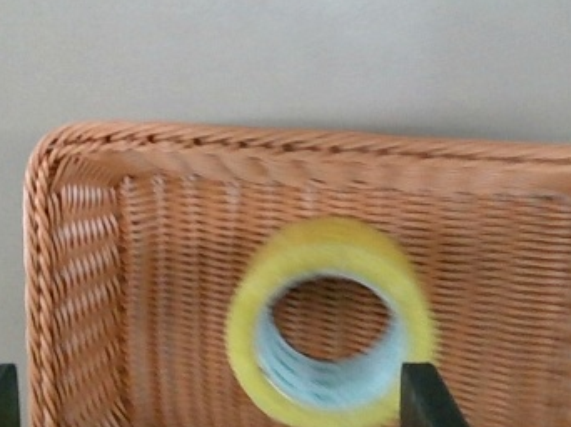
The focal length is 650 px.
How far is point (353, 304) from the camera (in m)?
0.400
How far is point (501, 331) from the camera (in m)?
0.393
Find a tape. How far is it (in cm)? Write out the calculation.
Position in the image: (344, 397)
Edge pixels: (272, 418), (388, 238)
Span in pixels = sqrt((388 - 272)**2 + (418 - 238)**2) = 214 px
True span ~ 12.4 cm
Depth = focal length * true span / span in pixels = 650 * 12.4 / 214 = 37.7 cm
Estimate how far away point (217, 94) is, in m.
0.395
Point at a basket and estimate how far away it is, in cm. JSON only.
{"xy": [556, 256], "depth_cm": 38.3}
